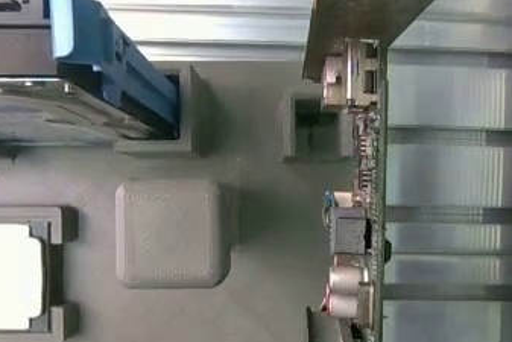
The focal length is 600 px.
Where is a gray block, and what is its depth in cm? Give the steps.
Location: (169, 221)
Endpoints: (117, 234), (231, 234)
Apparent size = 231 - 117 = 114 px
Actual size ~ 3.0 cm
Distance = focal length * actual size / apparent size = 600 * 3.0 / 114 = 15.8 cm
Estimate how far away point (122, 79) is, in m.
0.177
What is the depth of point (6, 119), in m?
0.202
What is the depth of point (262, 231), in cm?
29.8
